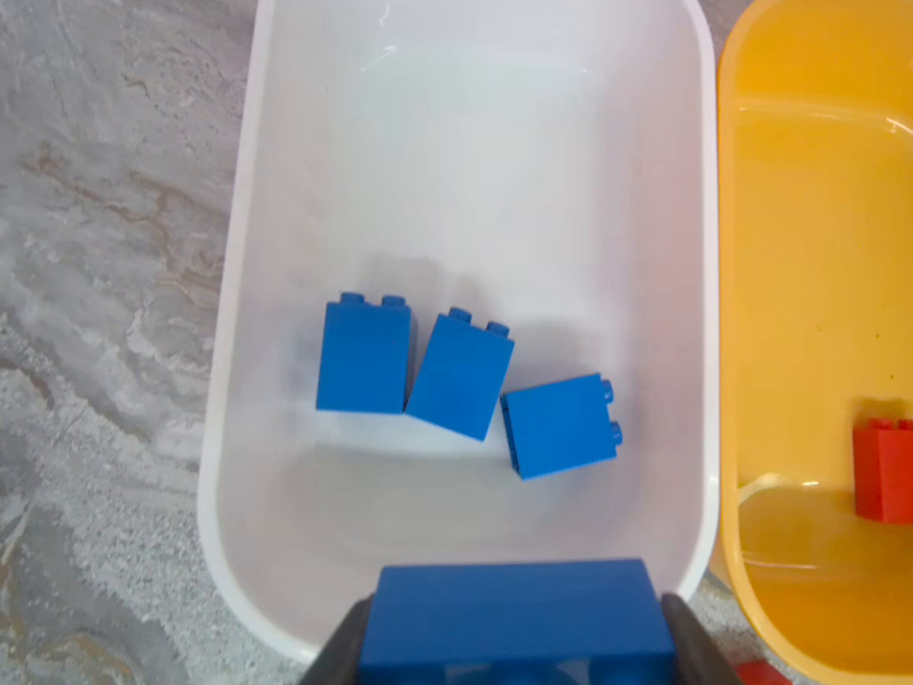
Q: in this photo, which way does the small red lego @ (899, 457) have to slide to end up at the blue lego @ (561, 427): right or left?
1: left
2: right
A: 1: left
Q: If the gripper fingers can only open to 0.08 meters, is the blue lego @ (561, 427) narrow enough to fit between them?
1: No
2: Yes
A: 2: Yes
